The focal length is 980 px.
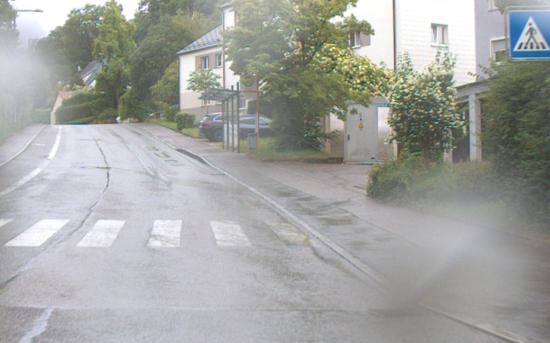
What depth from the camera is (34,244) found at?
13433 millimetres

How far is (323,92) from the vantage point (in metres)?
39.0

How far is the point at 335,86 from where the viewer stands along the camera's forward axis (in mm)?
40021

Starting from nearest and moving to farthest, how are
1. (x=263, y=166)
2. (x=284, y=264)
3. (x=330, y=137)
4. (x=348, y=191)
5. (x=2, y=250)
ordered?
(x=284, y=264)
(x=2, y=250)
(x=348, y=191)
(x=263, y=166)
(x=330, y=137)

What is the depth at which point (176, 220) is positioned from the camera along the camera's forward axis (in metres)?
17.2

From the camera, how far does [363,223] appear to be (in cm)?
1641

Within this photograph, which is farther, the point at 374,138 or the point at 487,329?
the point at 374,138

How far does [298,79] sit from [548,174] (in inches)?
1037

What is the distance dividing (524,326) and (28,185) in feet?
62.6

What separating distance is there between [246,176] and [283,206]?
10.5 metres

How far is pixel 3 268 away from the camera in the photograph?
11.1m

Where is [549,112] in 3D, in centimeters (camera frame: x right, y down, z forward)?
(364, -75, 1308)

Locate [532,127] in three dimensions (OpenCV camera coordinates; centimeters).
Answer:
(351, -57, 1342)

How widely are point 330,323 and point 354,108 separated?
32938 mm

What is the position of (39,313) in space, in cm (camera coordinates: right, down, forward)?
(-204, 117, 843)

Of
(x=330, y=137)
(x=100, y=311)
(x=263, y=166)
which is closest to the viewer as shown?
(x=100, y=311)

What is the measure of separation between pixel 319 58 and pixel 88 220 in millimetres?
32237

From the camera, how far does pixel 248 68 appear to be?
40052mm

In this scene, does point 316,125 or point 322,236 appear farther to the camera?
point 316,125

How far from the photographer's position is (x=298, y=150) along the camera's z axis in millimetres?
39634

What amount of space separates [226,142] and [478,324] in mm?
41596

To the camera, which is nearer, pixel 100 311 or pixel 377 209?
pixel 100 311

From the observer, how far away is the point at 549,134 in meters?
13.1
